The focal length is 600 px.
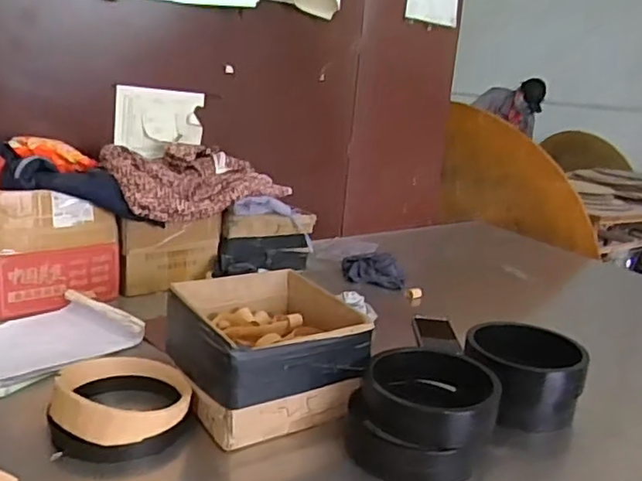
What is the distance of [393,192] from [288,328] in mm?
1095

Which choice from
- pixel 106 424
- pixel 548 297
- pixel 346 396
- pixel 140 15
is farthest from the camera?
pixel 548 297

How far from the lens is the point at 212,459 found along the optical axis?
80.3 cm

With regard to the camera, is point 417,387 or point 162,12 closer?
point 417,387

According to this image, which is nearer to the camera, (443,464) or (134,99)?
(443,464)

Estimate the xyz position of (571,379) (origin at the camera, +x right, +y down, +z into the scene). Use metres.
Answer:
(0.377, 0.209, 0.899)

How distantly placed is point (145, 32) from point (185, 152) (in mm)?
277

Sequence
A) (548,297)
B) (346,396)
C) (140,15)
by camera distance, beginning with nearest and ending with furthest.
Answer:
(346,396) → (140,15) → (548,297)

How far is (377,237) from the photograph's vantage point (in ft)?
5.942

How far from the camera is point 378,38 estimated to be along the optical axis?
173.9 cm

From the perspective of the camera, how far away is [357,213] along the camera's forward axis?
188.7 centimetres

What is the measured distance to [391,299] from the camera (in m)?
1.373

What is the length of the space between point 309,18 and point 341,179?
18.89 inches

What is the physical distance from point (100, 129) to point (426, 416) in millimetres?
984

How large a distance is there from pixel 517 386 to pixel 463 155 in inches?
54.63

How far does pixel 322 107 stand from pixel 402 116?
309 mm

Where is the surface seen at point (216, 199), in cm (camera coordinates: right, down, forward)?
(-22.2, -8.8, 127.5)

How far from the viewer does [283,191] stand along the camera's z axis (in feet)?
4.641

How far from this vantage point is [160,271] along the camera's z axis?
4.228ft

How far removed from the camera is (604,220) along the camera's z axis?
263.1 centimetres

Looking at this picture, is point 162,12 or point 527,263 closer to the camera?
point 162,12

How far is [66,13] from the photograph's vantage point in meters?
1.246

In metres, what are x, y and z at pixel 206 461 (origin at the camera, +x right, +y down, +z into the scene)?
(-0.152, 0.293, 0.793)
